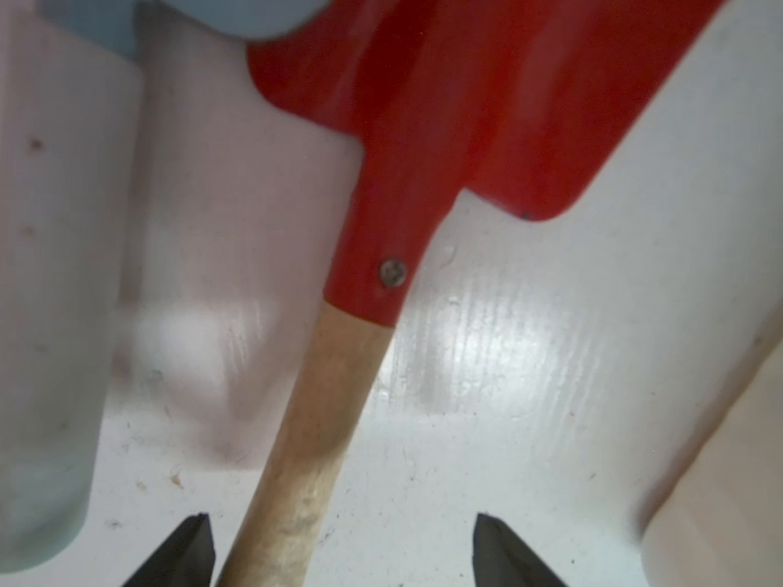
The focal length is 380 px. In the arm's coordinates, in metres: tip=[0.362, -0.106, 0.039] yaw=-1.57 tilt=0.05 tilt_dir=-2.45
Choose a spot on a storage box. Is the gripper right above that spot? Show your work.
Storage box: at (759, 521)
Going straight down, the gripper lands at: (336, 452)
Offset right in the picture ≈ 0.107 m
Offset up in the picture ≈ 0.003 m
Picture right, in the arm's axes = (cos(yaw), sin(yaw)) = (cos(-1.57), sin(-1.57)) = (0.001, -1.000)
Picture up, in the arm's axes = (-sin(yaw), cos(yaw)) = (1.000, 0.001)
Move = offset right × picture right + offset up × picture up = 0.107 × (0.001, -1.000) + 0.003 × (1.000, 0.001) = (0.003, -0.107) m
Goal = tip + move = (0.362, -0.106) + (0.003, -0.107) = (0.365, -0.213) m
Length of the move = √(0.003² + (-0.107)²) = 0.107 m
Lined up (within 0.02 m)? 0.107 ≥ 0.02, so no
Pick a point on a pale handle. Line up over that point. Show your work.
Pale handle: at (29, 403)
Going straight down, the gripper lands at: (336, 452)
Offset right in the picture ≈ -0.056 m
Offset up in the picture ≈ 0.047 m
Picture right, in the arm's axes = (cos(yaw), sin(yaw)) = (cos(-1.57), sin(-1.57)) = (0.001, -1.000)
Picture up, in the arm's axes = (-sin(yaw), cos(yaw)) = (1.000, 0.001)
Move = offset right × picture right + offset up × picture up = -0.056 × (0.001, -1.000) + 0.047 × (1.000, 0.001) = (0.047, 0.056) m
Goal = tip + move = (0.362, -0.106) + (0.047, 0.056) = (0.409, -0.050) m
Length of the move = √(0.047² + 0.056²) = 0.073 m
Lined up before the move (within 0.02 m)? 0.073 ≥ 0.02, so no
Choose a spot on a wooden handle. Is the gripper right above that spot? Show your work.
Wooden handle: at (301, 461)
Going straight down, the gripper lands at: (336, 452)
Offset right in the picture ≈ -0.008 m
Offset up in the picture ≈ 0.028 m, ignoring height (the point only appears below the landing spot because of the viewpoint)
Picture right, in the arm's axes = (cos(yaw), sin(yaw)) = (cos(-1.57), sin(-1.57)) = (0.001, -1.000)
Picture up, in the arm's axes = (-sin(yaw), cos(yaw)) = (1.000, 0.001)
Move = offset right × picture right + offset up × picture up = -0.008 × (0.001, -1.000) + 0.028 × (1.000, 0.001) = (0.028, 0.008) m
Goal = tip + move = (0.362, -0.106) + (0.028, 0.008) = (0.390, -0.098) m
Length of the move = √(0.028² + 0.008²) = 0.029 m
Lined up (within 0.02 m)? 0.029 ≥ 0.02, so no
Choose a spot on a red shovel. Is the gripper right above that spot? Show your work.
Red shovel: at (467, 103)
Going straight down, the gripper lands at: (336, 452)
Offset right in the picture ≈ 0.023 m
Offset up in the picture ≈ 0.091 m
Picture right, in the arm's axes = (cos(yaw), sin(yaw)) = (cos(-1.57), sin(-1.57)) = (0.001, -1.000)
Picture up, in the arm's axes = (-sin(yaw), cos(yaw)) = (1.000, 0.001)
Move = offset right × picture right + offset up × picture up = 0.023 × (0.001, -1.000) + 0.091 × (1.000, 0.001) = (0.091, -0.023) m
Goal = tip + move = (0.362, -0.106) + (0.091, -0.023) = (0.453, -0.129) m
Length of the move = √(0.091² + (-0.023)²) = 0.094 m
Lined up (within 0.02 m)? 0.094 ≥ 0.02, so no
